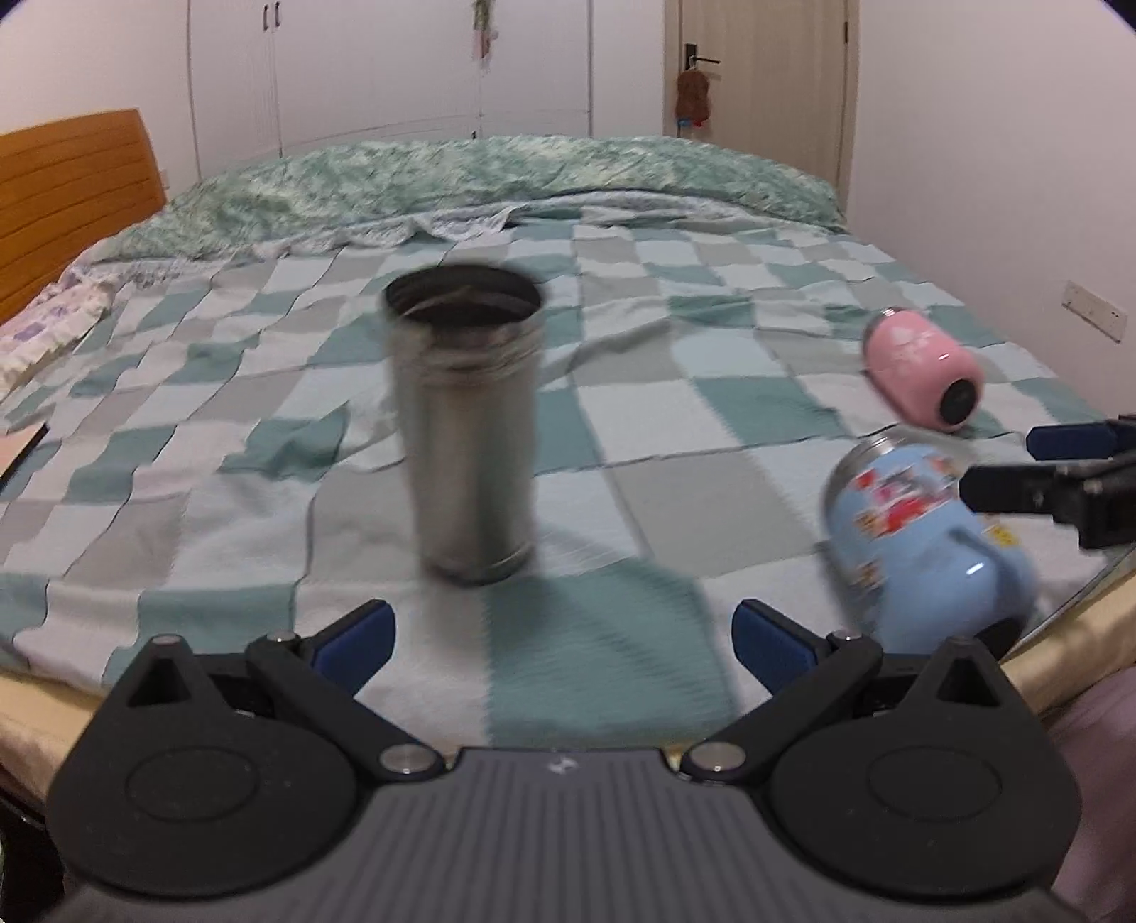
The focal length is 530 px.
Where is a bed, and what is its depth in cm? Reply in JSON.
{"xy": [639, 397], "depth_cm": 41.7}
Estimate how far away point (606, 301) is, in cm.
58.4
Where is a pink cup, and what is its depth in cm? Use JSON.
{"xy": [923, 370], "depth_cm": 36.0}
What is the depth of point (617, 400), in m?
0.413
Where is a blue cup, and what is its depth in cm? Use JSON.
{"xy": [923, 547], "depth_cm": 18.4}
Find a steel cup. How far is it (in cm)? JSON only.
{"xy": [466, 425], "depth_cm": 20.0}
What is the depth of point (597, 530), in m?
0.298
